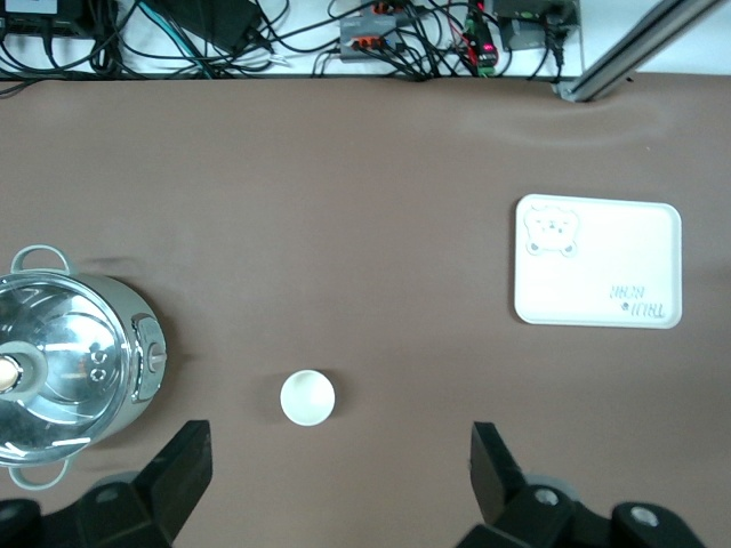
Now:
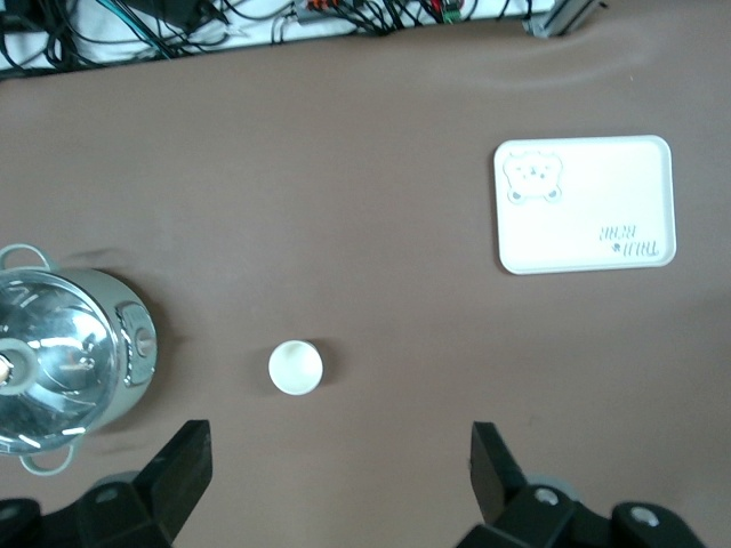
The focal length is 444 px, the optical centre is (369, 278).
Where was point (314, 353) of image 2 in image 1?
[328, 384]
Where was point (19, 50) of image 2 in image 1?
[63, 53]
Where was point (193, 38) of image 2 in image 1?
[237, 61]
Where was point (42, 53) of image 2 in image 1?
[87, 58]
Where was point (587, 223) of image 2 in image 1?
[599, 280]
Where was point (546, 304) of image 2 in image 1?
[555, 355]
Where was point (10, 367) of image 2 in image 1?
[20, 371]
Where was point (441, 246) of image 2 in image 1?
[458, 288]
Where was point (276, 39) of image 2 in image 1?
[317, 72]
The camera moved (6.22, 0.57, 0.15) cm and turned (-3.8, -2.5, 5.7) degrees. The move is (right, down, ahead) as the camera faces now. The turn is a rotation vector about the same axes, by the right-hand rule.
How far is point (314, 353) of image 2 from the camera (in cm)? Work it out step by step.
Same point in image 1: (328, 384)
Lens distortion: small
Corrected for the turn = (328, 384) rotated by (3.8, 2.5, -5.7) degrees = (357, 356)
Parallax in x = 357 − 314 = 43 px
Pixels from centre = 357 − 369 = -12 px
Depth = (focal length × move right − pixels from centre × move ahead) / parallax = (444 × 6.22 − (-12) × 0.15) / 43 = (2761.68 − (-1.8)) / 43 = 2763.48 / 43 = 64.3 cm
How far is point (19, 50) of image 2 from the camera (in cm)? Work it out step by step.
Same point in image 1: (63, 53)
Lens distortion: small
Corrected for the turn = (63, 53) rotated by (3.8, 2.5, -5.7) degrees = (59, 53)
Parallax in x = 59 − 19 = 40 px
Pixels from centre = 59 − 369 = -310 px
Depth = (focal length × move right − pixels from centre × move ahead) / parallax = (444 × 6.22 − (-310) × 0.15) / 40 = (2761.68 − (-46.5)) / 40 = 2808.18 / 40 = 70.2 cm
